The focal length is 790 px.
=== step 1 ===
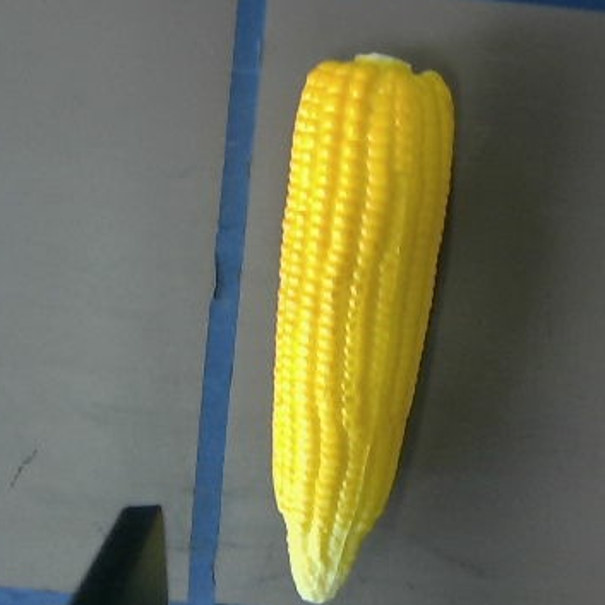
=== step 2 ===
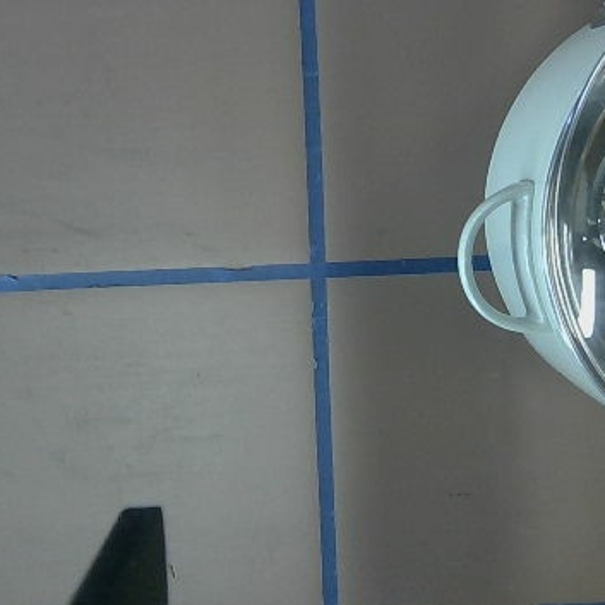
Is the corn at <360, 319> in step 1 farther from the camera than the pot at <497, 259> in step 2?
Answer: Nope
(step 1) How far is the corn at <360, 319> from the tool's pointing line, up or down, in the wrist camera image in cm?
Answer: Up 2.3 cm
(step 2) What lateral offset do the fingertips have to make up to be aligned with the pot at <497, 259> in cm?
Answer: Right 7.4 cm
